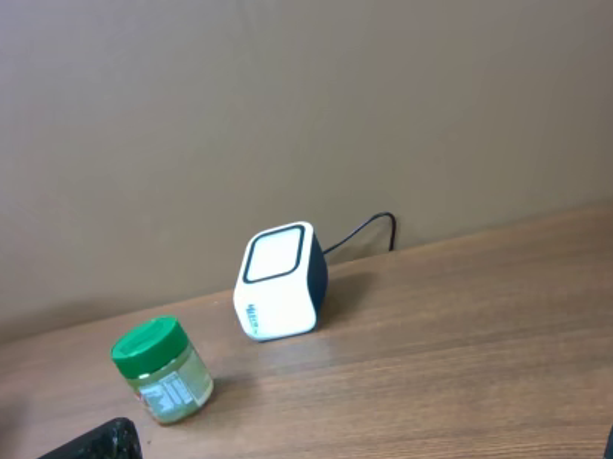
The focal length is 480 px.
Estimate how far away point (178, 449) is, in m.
0.416
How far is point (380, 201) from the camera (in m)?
0.627
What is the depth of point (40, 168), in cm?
67.7
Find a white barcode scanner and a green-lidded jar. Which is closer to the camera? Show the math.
White barcode scanner: pixel (282, 274), depth ≈ 52.3 cm
Green-lidded jar: pixel (158, 361), depth ≈ 42.8 cm
Compare the depths: 42.8 < 52.3
Answer: green-lidded jar
